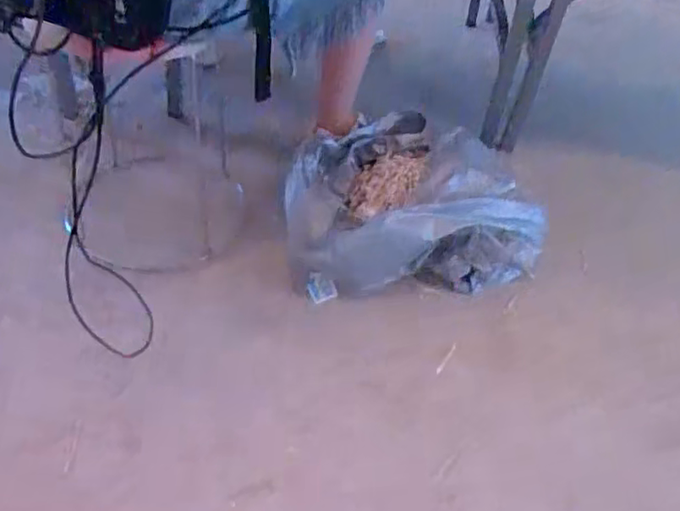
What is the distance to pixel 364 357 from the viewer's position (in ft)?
3.881

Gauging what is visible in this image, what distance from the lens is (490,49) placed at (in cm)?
207.0

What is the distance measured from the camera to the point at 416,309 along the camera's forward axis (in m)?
1.199

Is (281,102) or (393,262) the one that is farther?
(281,102)

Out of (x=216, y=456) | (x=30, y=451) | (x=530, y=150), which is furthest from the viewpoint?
(x=530, y=150)

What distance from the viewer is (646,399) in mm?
1139

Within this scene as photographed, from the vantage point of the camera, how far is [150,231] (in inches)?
56.51

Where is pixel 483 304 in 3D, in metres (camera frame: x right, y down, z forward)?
(0.264, 0.091, 1.221)

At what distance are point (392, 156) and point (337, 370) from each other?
1.515ft

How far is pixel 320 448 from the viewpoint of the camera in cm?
111.6

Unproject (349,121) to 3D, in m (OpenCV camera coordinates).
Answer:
(0.023, -0.311, 1.538)

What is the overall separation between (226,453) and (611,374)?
684mm

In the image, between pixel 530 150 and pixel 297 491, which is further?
pixel 530 150

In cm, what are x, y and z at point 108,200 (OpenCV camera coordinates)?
(-51.5, -12.3, 147.8)

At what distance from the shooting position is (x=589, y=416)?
1.121 meters

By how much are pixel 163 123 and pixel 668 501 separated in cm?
129.6

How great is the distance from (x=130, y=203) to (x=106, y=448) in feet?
1.920

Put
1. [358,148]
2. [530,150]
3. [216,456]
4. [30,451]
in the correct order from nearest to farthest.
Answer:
[30,451], [216,456], [358,148], [530,150]

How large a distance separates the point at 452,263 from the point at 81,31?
2.347 ft

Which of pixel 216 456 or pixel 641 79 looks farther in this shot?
pixel 641 79

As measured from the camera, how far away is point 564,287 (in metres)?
1.277

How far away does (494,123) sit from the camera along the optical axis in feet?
4.913

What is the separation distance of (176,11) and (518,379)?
814 millimetres
